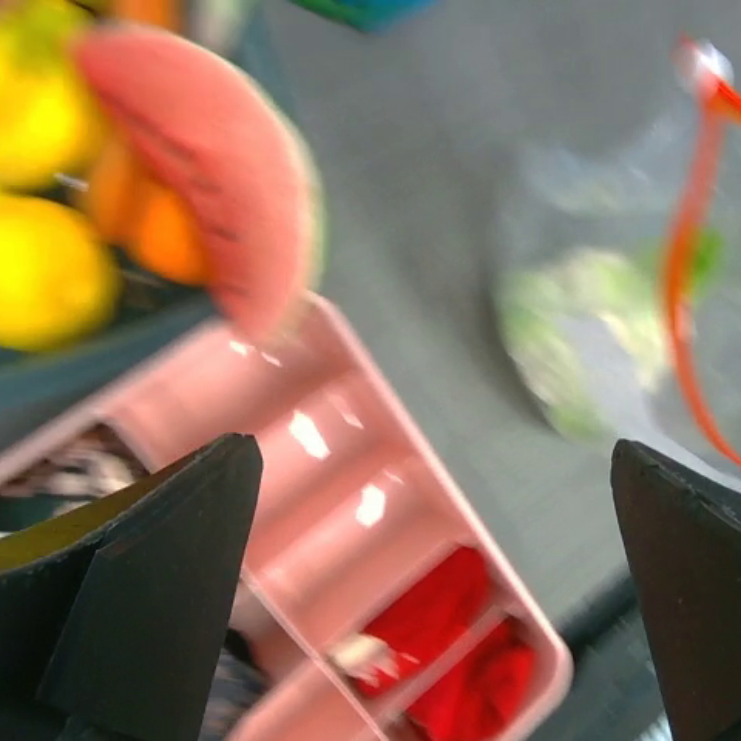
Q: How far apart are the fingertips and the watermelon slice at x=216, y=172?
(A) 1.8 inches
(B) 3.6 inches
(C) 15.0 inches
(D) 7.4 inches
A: D
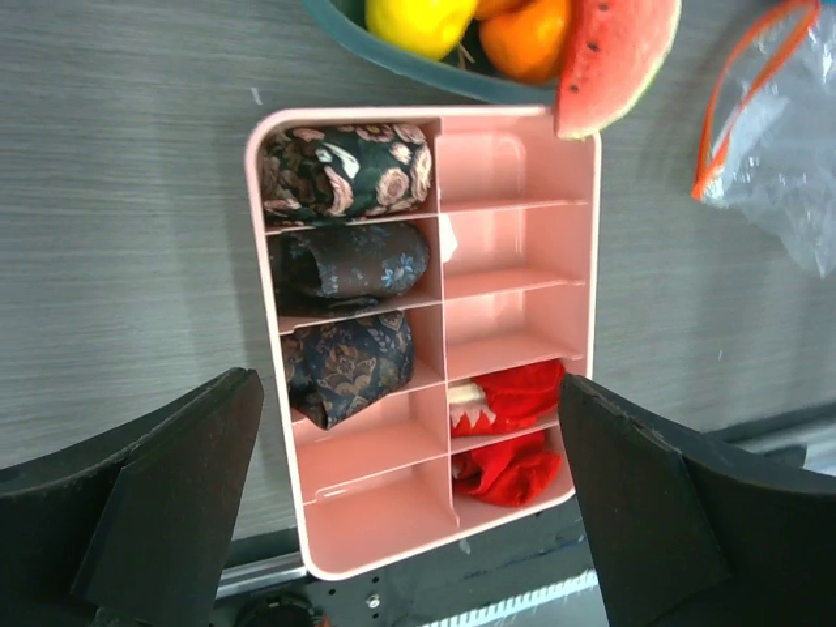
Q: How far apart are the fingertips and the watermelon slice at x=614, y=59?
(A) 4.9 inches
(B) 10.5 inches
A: B
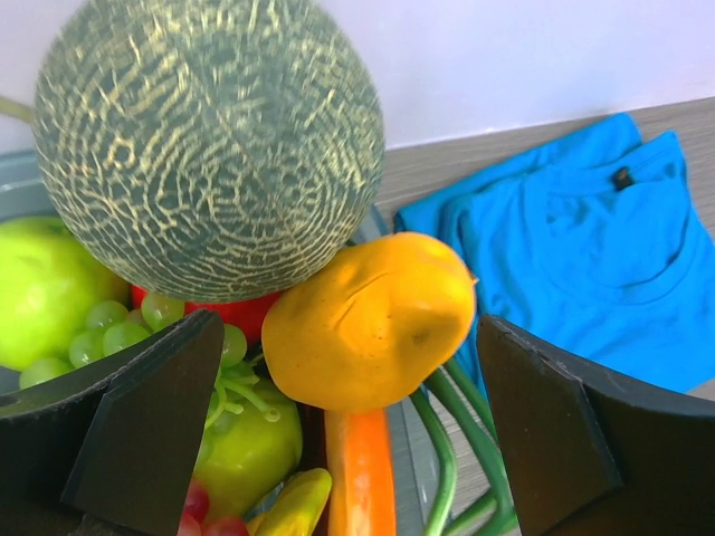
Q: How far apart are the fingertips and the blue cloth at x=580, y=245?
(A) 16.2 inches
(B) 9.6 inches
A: B
